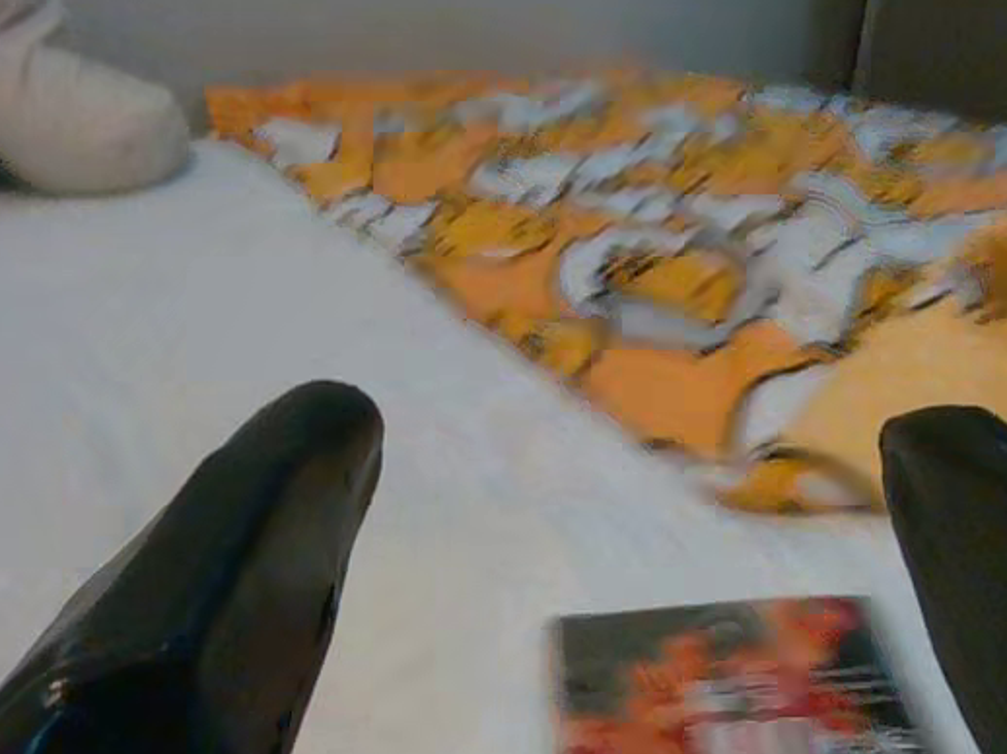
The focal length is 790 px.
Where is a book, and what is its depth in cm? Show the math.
Location: (745, 721)
Endpoints: (556, 705), (904, 705)
Apparent size = 904 - 556 = 348 px
Physical size ≈ 13.6 cm
Depth = focal length × physical size / apparent size = 790 × 13.6 / 348 = 30.9 cm
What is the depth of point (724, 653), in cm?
32.2
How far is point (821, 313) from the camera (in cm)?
56.4
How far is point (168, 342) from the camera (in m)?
0.565
